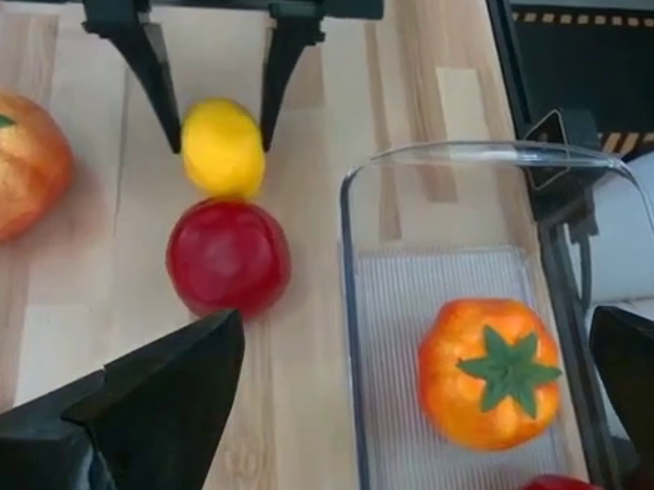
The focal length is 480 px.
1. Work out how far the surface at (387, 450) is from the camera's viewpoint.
about 271 millimeters
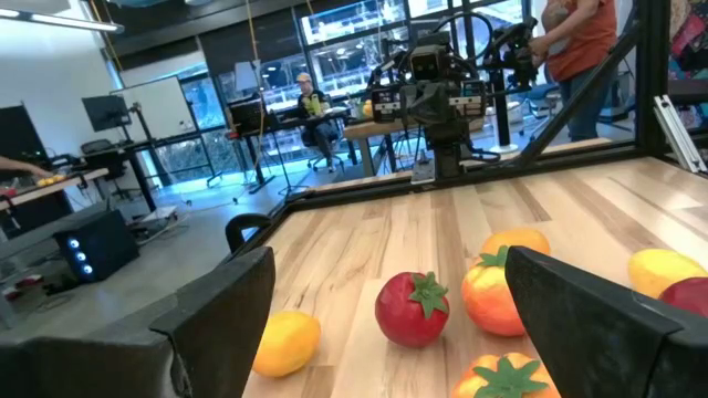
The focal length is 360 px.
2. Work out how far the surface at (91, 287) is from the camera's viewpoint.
about 2932 millimeters
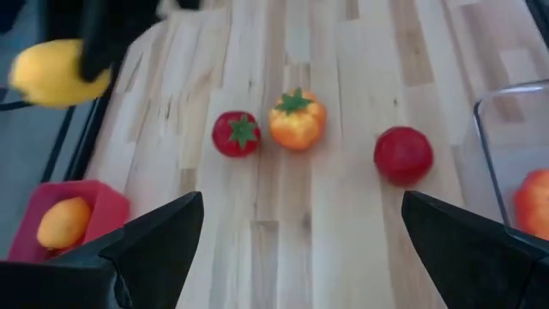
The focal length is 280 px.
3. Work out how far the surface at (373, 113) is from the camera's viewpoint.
about 391 millimeters
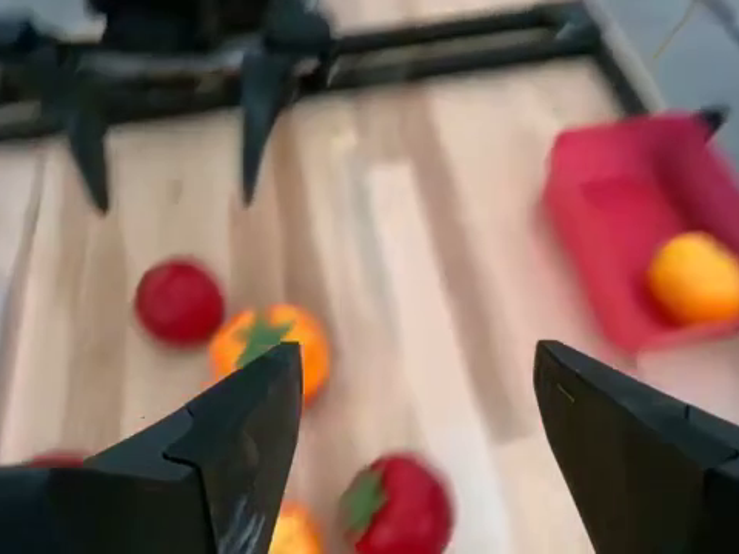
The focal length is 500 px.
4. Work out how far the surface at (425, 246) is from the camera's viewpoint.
about 437 millimeters
